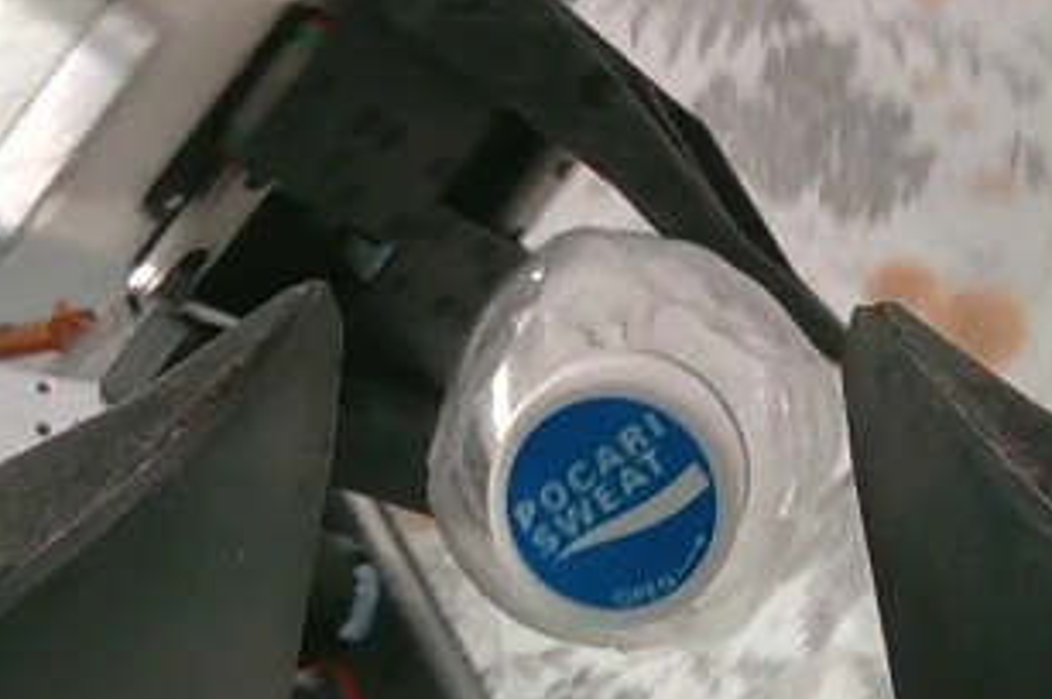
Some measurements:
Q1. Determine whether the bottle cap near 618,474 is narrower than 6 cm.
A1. yes

